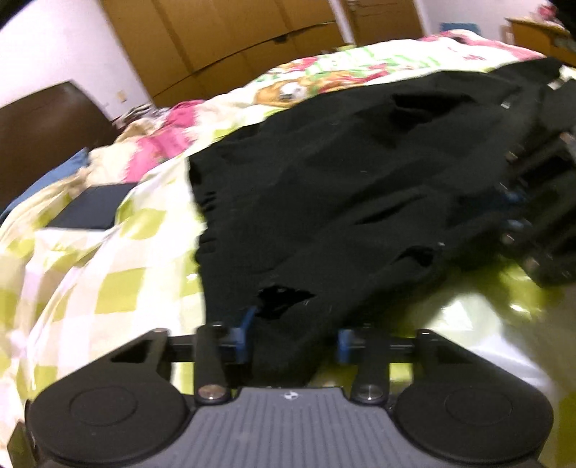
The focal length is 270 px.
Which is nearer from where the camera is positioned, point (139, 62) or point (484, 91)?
point (484, 91)

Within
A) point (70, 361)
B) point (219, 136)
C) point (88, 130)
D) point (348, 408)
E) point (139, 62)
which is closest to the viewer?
point (348, 408)

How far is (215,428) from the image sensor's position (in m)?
0.048

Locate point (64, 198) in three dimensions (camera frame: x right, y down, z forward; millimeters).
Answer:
(-475, -108, 418)

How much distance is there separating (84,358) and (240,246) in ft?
0.582

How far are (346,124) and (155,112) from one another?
1.507 meters

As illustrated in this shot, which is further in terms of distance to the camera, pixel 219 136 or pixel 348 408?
pixel 219 136

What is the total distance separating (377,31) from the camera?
2.099 m

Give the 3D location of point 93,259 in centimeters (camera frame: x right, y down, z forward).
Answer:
(-24.6, 1.3, 27.7)

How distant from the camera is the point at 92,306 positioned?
0.210 m

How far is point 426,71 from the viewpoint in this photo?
1.350ft

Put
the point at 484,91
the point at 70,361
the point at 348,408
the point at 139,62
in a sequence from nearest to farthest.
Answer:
the point at 348,408
the point at 70,361
the point at 484,91
the point at 139,62

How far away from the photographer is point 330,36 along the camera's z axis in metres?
1.737

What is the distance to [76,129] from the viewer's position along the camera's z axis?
0.806m

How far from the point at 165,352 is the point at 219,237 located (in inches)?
4.91

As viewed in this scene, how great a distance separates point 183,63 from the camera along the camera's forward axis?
67.59 inches

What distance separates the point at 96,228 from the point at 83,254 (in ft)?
0.225

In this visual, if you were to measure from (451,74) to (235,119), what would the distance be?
407 mm

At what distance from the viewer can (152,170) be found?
0.512 meters

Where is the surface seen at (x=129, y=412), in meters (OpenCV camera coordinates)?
(-0.037, 0.038, 0.046)

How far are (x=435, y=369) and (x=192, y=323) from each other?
16.5cm

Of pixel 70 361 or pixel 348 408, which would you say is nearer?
pixel 348 408

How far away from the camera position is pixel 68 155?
0.730m
